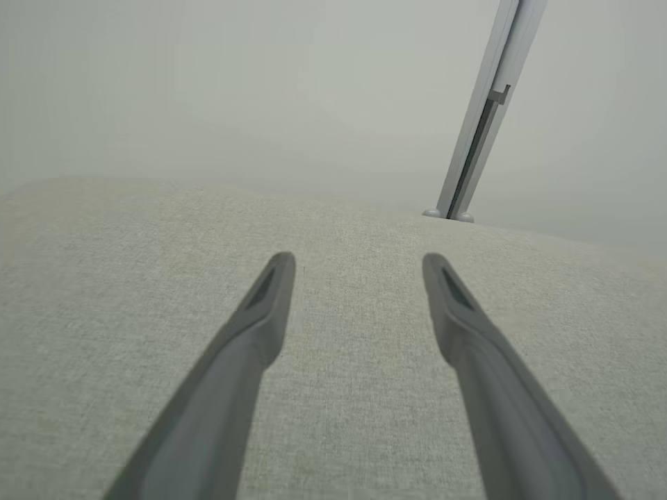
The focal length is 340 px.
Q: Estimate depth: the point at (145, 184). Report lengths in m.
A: 0.417 meters
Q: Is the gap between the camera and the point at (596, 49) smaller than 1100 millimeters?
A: yep
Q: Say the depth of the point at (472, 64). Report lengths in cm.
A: 55.7 centimeters
